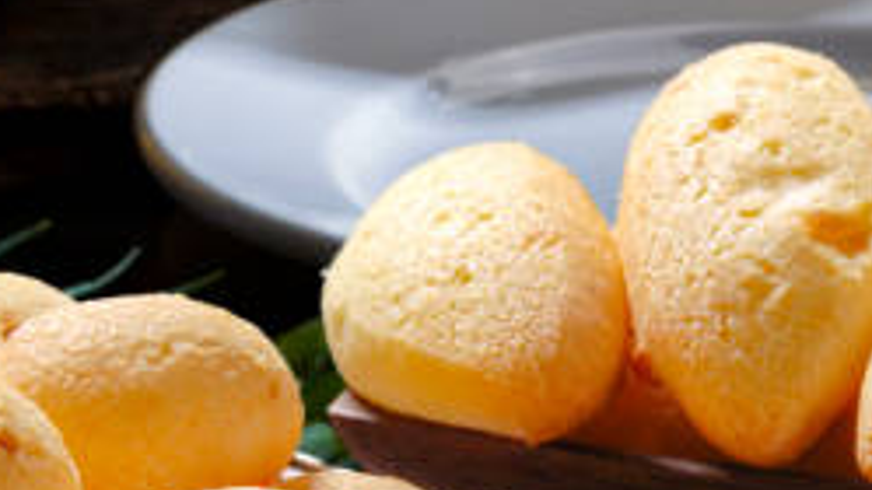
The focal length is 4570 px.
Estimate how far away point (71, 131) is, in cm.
91.5
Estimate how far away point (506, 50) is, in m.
0.914
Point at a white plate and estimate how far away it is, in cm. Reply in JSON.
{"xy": [579, 57], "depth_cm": 91.8}
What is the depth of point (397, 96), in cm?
88.1
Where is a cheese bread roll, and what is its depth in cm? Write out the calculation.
Location: (761, 243)
Endpoints: (761, 43), (761, 463)
Span in the image = 463 - 43 = 420 px
True span ≈ 6.2 cm
Depth = focal length · true span / span in the image = 4570 · 6.2 / 420 = 67.5 cm
